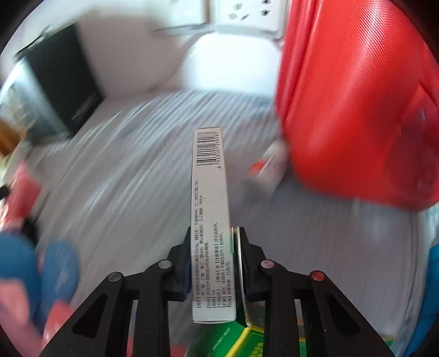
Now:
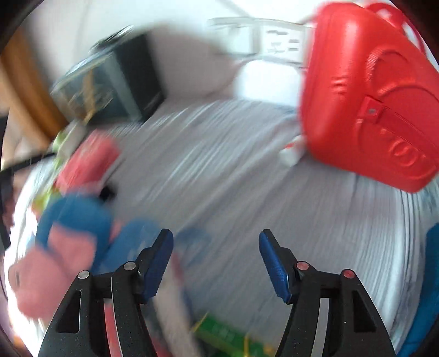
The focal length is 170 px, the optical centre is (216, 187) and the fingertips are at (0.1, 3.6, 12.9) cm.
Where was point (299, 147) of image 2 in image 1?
[276, 166]
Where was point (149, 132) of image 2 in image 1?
[74, 152]
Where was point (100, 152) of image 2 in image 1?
[21, 187]
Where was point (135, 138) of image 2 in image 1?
[61, 161]
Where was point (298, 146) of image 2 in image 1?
[274, 166]
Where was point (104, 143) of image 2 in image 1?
[27, 175]
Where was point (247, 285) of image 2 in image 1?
out of view
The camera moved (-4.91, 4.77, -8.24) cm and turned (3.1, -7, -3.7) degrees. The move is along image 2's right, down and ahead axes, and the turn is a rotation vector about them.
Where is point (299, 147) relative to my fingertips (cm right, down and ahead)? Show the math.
Same point in image 1: (276, 166)
Lens distortion: too large to triangulate
Estimated depth ≈ 21.2 cm
Right of the camera ≈ 11.6 cm
Down from the camera ≈ -5.6 cm
From the fingertips = (right, down, depth) - fingertips = (11.6, -5.6, 21.2) - (0.1, 3.6, 12.9) = (11.5, -9.2, 8.3) cm
Would closing now pinch that exact spot? no
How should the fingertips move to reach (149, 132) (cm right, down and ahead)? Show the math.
Same point in image 1: (74, 152)
Lens distortion: too large to triangulate
Estimated depth ≈ 27.8 cm
Right of the camera ≈ -12.1 cm
Down from the camera ≈ -9.9 cm
From the fingertips = (right, down, depth) - fingertips = (-12.1, -9.9, 27.8) - (0.1, 3.6, 12.9) = (-12.2, -13.5, 14.9) cm
Would closing now pinch that exact spot? no
